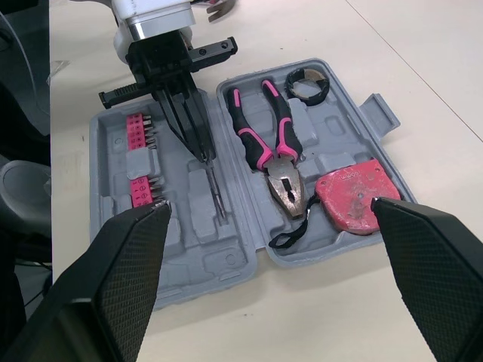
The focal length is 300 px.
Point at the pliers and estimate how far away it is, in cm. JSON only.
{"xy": [285, 185], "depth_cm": 24.1}
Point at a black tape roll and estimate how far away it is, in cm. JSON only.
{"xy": [299, 75], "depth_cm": 30.8}
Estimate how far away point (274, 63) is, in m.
0.341
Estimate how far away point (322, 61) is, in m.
0.305
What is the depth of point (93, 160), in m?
0.265
